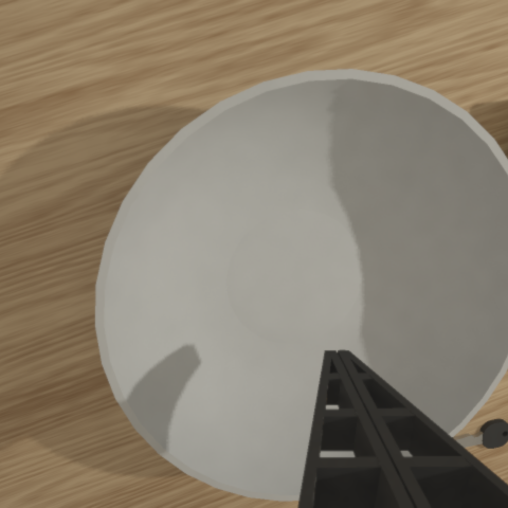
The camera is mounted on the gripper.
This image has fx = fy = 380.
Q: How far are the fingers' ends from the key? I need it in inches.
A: around 6.4 in
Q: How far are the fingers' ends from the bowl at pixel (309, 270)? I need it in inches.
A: around 2.1 in
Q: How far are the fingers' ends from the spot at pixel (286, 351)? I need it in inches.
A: around 2.2 in
